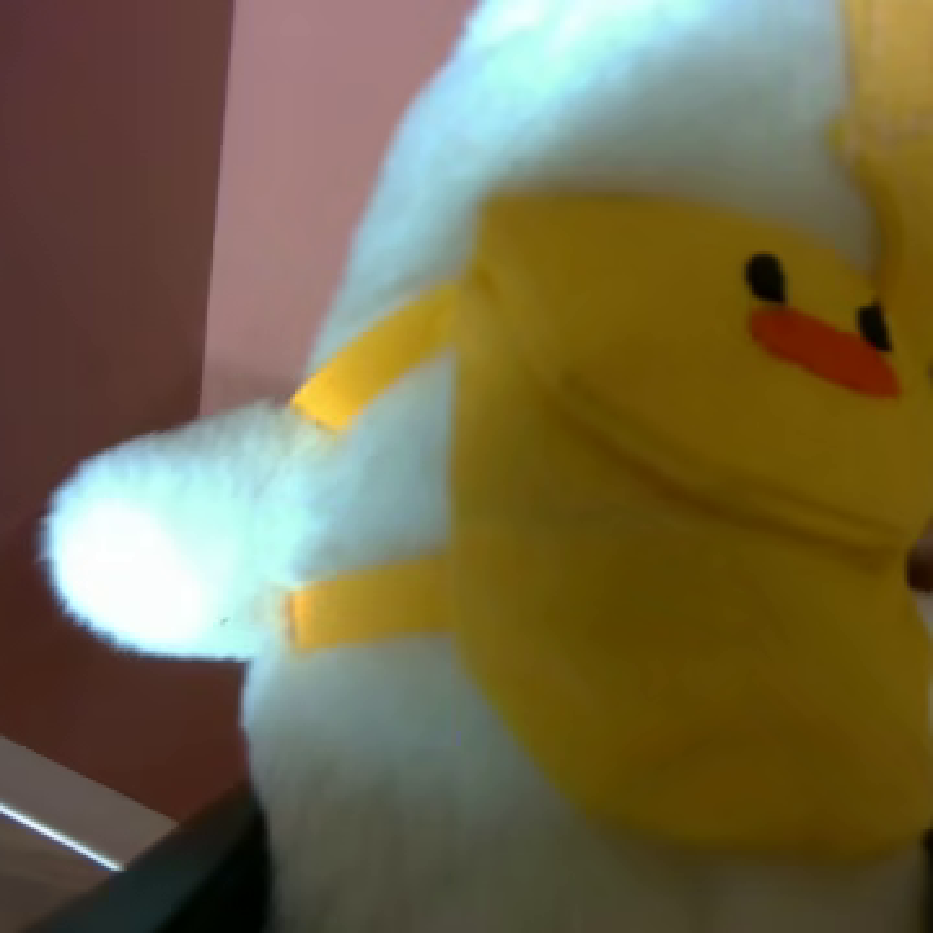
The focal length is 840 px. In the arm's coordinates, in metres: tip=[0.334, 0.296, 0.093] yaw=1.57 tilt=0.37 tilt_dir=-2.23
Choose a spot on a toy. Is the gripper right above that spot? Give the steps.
Toy: pixel (623, 711)
Spot straight below the gripper: (711, 533)
Error right in the image ≈ 0.012 m (measured in the arm's xy plane; from this camera angle, the point appears left of the landing spot)
Error up in the image ≈ 0.024 m (measured in the arm's xy plane; from this camera angle, the point appears below the landing spot)
Image right, in the arm's axes = (cos(yaw), sin(yaw)) = (cos(1.57), sin(1.57)) = (0.001, 1.000)
Image up, in the arm's axes = (-sin(yaw), cos(yaw)) = (-1.000, 0.001)
Move = error right × image right + error up × image up = 0.012 × (0.001, 1.000) + 0.024 × (-1.000, 0.001) = (-0.024, 0.012) m
Target = tip + move = (0.334, 0.296) + (-0.024, 0.012) = (0.310, 0.308) m
Distance to move = √((-0.024)² + 0.012²) = 0.027 m
Lined up (within 0.02 m)? 0.027 ≥ 0.02, so no
